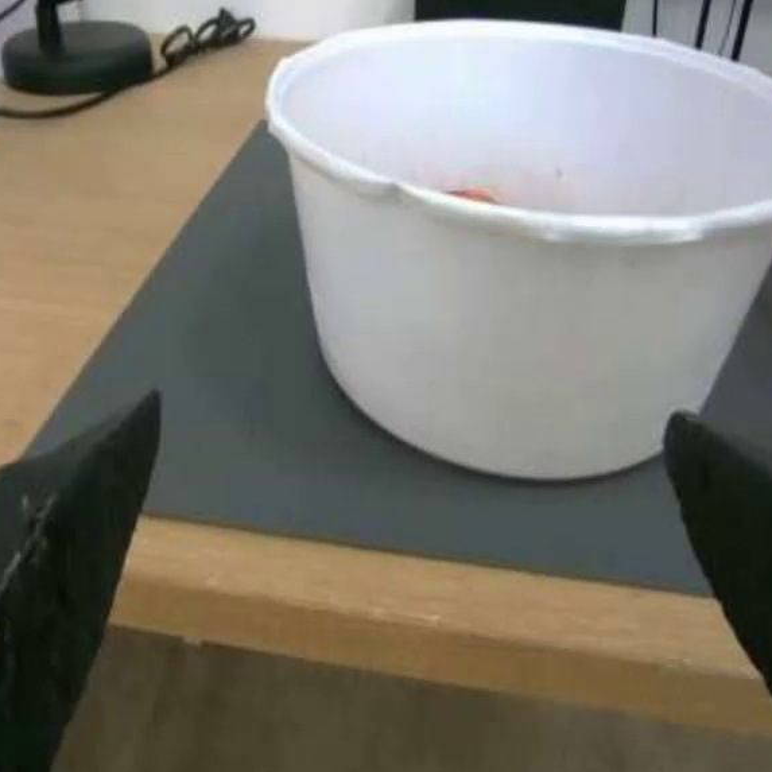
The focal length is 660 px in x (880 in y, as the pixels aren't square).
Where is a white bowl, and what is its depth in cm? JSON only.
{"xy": [549, 235], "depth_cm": 19.1}
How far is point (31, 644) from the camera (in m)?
0.08
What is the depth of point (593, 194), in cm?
36.1
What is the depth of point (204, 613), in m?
0.23
